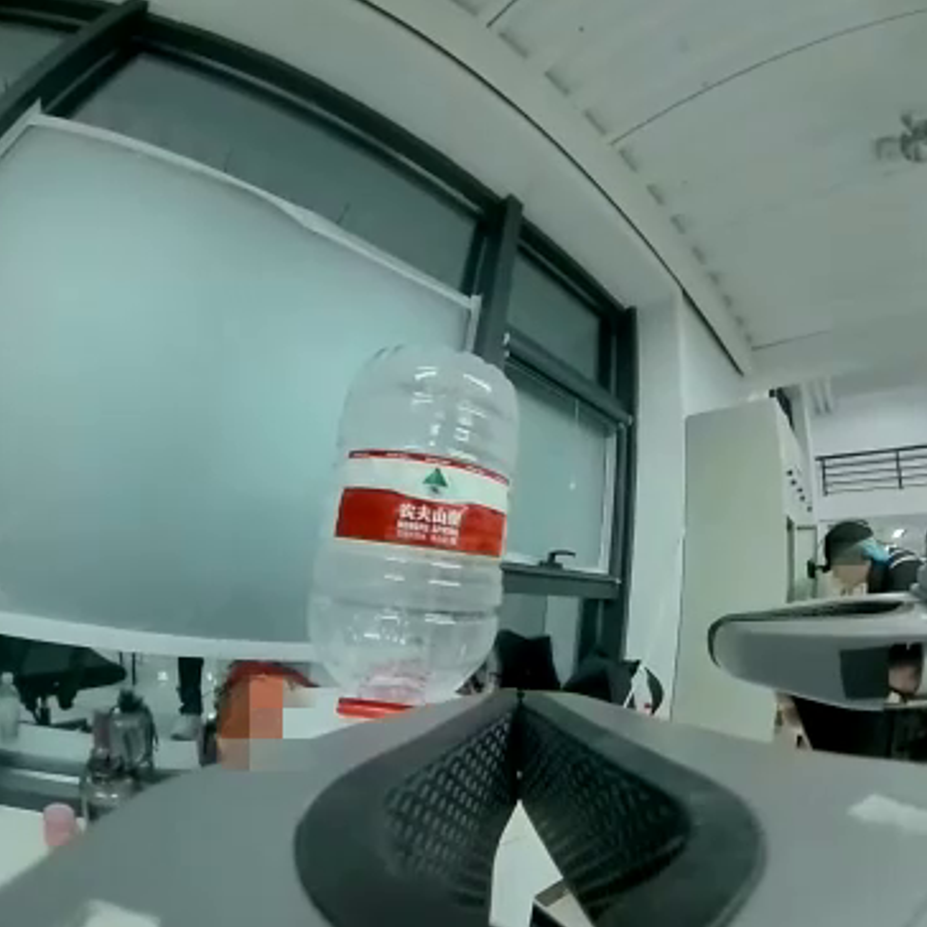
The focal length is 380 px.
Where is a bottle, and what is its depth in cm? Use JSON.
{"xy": [408, 571], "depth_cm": 38.2}
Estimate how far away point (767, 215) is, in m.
1.400
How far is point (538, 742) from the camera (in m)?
0.094
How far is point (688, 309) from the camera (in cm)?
184.1
